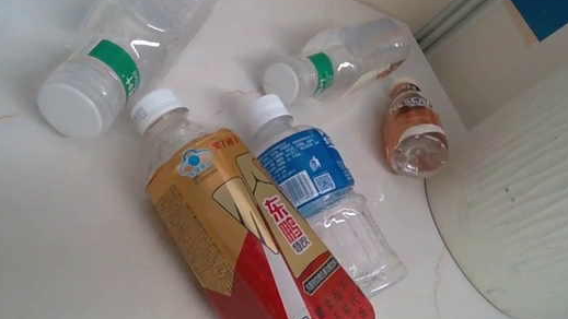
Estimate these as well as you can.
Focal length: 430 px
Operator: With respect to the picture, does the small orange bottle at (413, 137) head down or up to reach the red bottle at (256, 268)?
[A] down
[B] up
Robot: [A] down
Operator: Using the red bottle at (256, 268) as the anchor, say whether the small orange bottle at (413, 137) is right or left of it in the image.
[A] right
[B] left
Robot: [A] right
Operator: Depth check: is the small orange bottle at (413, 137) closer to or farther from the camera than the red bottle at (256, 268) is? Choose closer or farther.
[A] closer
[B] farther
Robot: [B] farther
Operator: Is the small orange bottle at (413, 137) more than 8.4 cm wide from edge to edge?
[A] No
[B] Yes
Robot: [A] No
